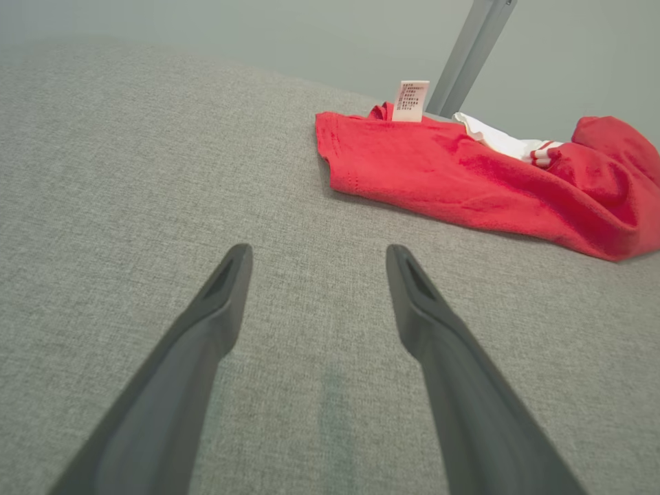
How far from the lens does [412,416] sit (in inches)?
5.63

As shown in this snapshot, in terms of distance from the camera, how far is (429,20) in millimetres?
574

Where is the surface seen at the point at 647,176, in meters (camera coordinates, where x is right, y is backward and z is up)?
(0.233, -0.249, 0.052)

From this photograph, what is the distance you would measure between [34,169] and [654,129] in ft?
3.233

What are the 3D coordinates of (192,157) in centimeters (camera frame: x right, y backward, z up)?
(-9.0, -21.2, 5.9)

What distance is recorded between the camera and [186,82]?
0.285 meters

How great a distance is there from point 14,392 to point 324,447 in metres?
0.116

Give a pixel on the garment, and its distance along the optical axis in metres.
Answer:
(487,179), 0.254 metres

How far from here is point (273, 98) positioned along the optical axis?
11.82 inches

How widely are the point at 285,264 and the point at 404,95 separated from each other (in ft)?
0.555

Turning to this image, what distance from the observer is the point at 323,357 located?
0.149 metres

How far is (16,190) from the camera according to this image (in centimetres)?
16.3

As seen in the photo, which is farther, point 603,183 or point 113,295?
point 603,183

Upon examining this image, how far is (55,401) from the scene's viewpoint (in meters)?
0.114

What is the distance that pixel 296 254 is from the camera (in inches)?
7.06

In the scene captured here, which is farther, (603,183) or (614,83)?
(614,83)

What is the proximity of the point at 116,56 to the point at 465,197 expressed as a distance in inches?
13.45

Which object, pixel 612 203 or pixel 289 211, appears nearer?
pixel 289 211
